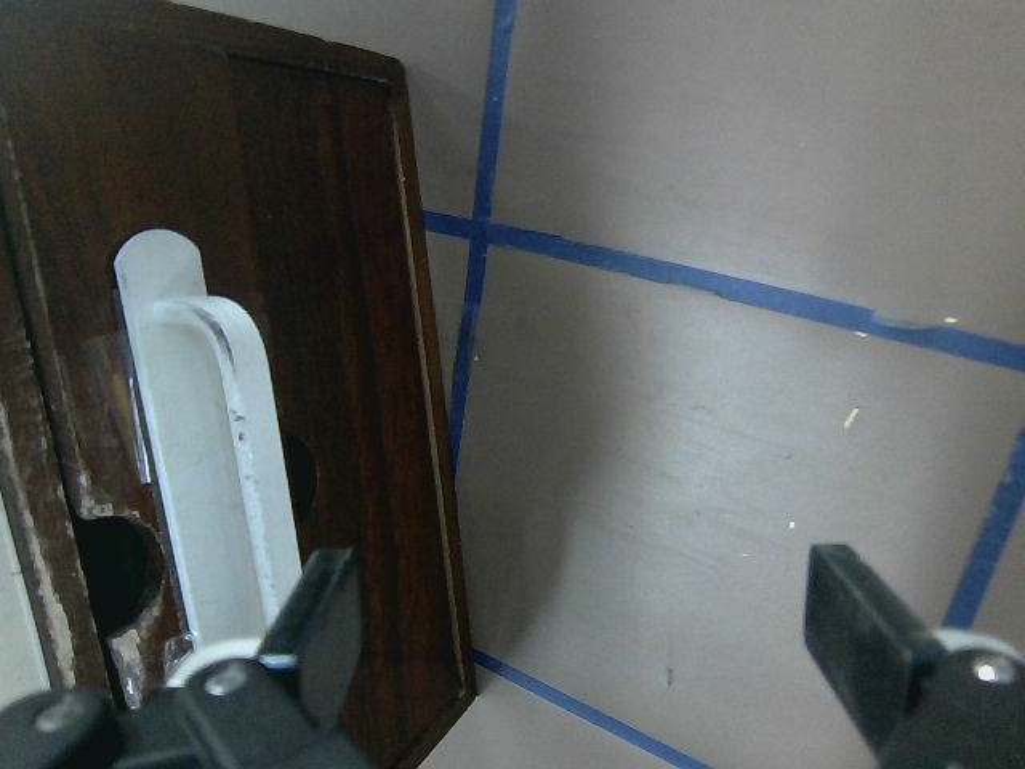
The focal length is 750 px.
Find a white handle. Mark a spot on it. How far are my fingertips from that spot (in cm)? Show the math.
Where the fingertips would meet: pixel (579, 563), depth ≈ 15.9 cm
White handle: pixel (197, 345), depth ≈ 22.9 cm
Ahead = object depth - fingertip depth = 22.9 - 15.9 = 7.0 cm
Right of the fingertips ≈ -11.2 cm
Down from the fingertips ≈ -5.0 cm
Total distance = √(ahead² + right² + down²) = √(7.0² + (-11.2)² + (-5.0)²) = 14.1 cm
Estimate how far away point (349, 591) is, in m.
0.139
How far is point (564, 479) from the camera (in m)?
0.367
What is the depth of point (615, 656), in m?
0.379
